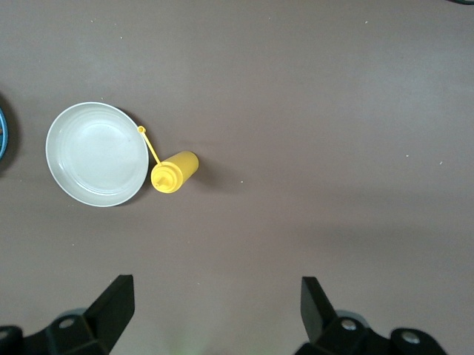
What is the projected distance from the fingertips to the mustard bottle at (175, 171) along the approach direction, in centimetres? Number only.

25.8

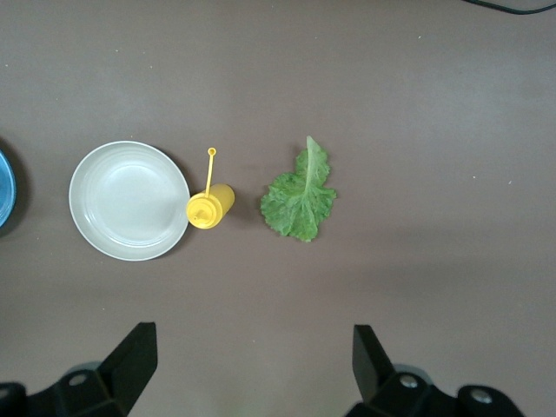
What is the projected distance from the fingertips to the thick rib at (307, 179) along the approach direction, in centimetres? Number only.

38.7

